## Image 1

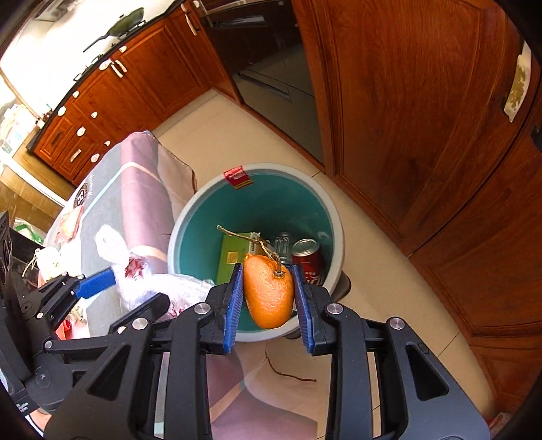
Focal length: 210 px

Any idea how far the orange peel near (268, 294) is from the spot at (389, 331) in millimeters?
63 millimeters
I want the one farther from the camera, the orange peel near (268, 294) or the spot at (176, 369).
The orange peel near (268, 294)
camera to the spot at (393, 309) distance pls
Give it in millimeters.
495 millimeters
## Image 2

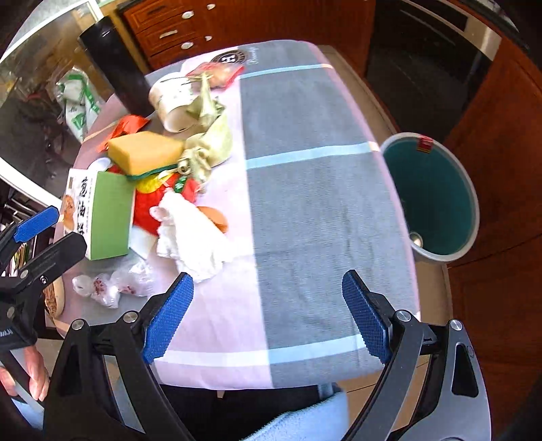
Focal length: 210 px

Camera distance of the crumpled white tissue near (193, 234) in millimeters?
177 millimeters
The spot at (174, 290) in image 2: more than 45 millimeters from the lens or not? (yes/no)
Yes
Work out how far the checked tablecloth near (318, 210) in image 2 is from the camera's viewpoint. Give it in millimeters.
210 millimeters
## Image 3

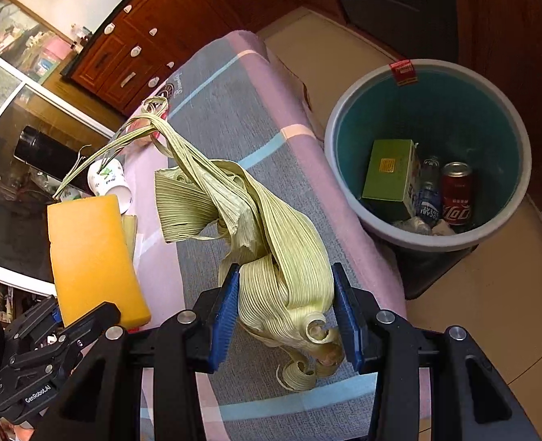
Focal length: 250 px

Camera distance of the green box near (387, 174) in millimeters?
307 millimeters
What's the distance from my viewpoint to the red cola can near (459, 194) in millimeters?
310 millimeters
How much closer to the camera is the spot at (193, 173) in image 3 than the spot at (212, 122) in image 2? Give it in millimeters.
130 millimeters
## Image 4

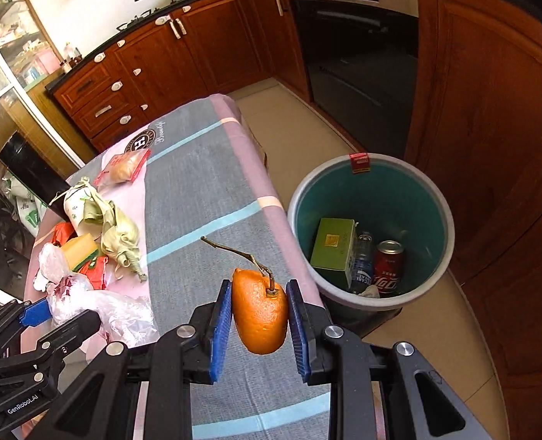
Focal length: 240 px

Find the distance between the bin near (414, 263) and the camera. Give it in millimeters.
370 millimeters
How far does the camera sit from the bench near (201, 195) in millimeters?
299 millimeters
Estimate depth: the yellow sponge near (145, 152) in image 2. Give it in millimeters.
187 millimeters
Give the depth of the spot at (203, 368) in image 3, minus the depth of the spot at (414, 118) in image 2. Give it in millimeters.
-496 millimeters
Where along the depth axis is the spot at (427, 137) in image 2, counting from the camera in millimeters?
284 millimeters
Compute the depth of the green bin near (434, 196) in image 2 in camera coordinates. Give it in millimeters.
355 millimeters
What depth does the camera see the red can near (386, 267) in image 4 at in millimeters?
413 millimeters
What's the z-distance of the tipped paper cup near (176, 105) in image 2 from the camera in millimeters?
231 millimeters
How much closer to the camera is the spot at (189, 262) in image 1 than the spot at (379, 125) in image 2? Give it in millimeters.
518 millimeters
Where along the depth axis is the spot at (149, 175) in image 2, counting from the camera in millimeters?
211 millimeters
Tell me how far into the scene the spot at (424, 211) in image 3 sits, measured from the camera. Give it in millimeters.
349 millimeters
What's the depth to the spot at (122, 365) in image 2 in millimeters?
41 millimeters
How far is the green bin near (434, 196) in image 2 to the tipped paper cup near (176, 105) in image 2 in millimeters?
519 millimeters
